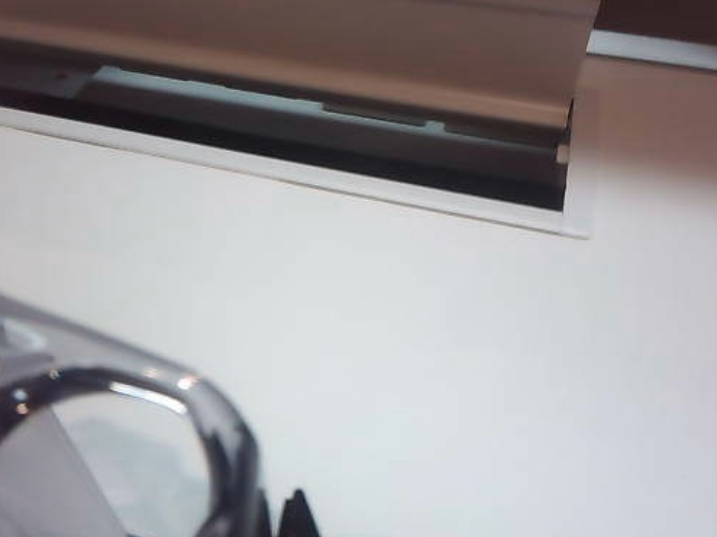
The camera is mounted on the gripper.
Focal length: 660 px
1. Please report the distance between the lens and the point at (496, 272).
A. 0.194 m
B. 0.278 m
B
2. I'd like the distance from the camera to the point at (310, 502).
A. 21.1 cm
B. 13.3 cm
A
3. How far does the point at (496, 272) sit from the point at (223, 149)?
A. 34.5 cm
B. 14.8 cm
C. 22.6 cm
B
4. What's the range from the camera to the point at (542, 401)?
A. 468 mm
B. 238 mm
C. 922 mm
B
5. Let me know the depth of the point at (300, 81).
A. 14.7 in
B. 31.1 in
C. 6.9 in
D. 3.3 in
A
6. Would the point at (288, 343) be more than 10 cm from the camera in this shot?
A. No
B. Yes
B
